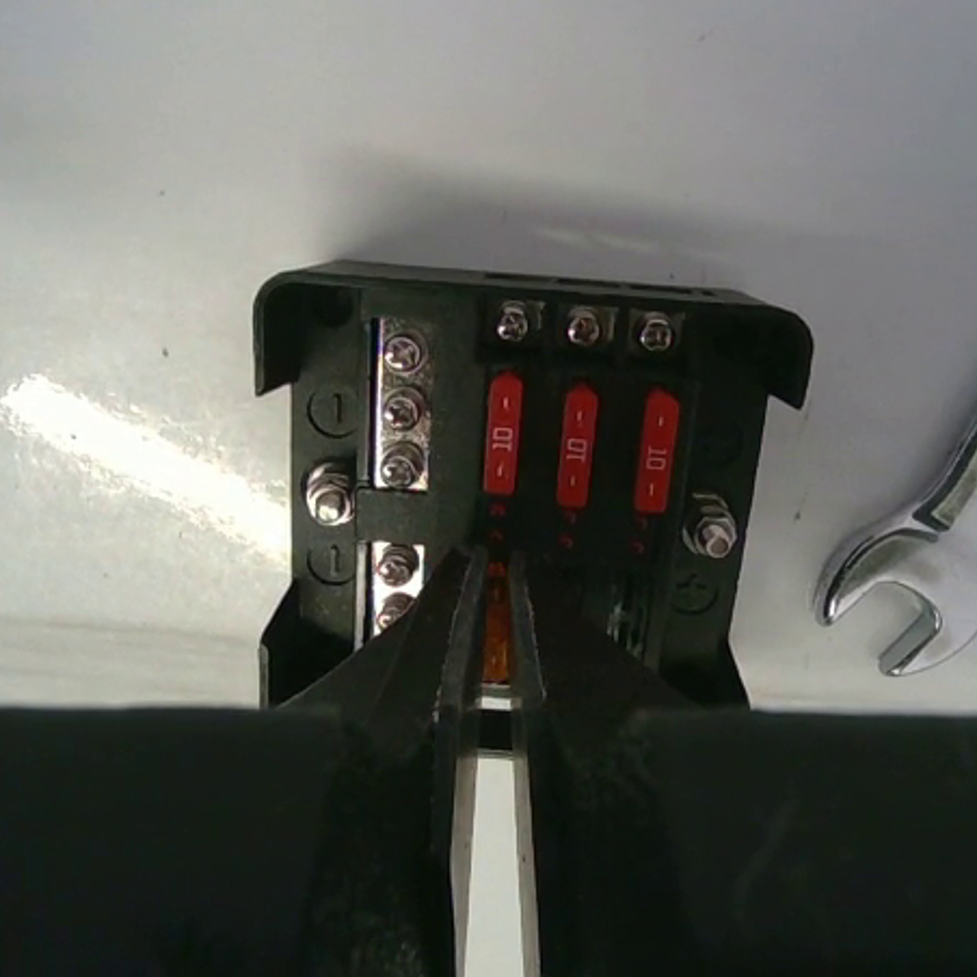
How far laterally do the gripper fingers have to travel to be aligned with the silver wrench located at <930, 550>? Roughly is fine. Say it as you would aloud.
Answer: Nine centimetres right.
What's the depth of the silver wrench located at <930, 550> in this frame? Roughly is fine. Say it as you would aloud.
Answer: Seventeen centimetres.
